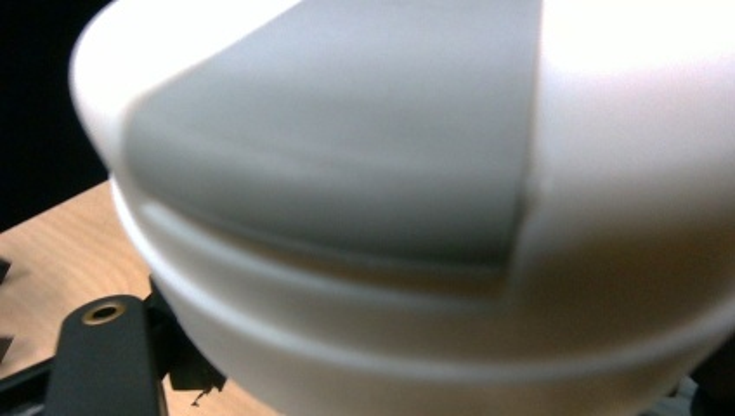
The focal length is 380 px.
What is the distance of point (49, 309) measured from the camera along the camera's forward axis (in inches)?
11.52

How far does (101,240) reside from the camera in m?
0.360

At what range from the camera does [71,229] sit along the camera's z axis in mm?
374

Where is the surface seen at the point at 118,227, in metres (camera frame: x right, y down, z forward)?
(-0.246, 0.020, 0.372)

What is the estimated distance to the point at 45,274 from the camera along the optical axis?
1.066 ft

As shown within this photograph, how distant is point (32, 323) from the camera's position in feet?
0.926

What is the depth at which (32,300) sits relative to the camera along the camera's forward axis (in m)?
0.301

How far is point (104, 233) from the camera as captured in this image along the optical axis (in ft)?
1.204

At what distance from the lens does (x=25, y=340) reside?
0.885ft

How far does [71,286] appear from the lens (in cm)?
31.2
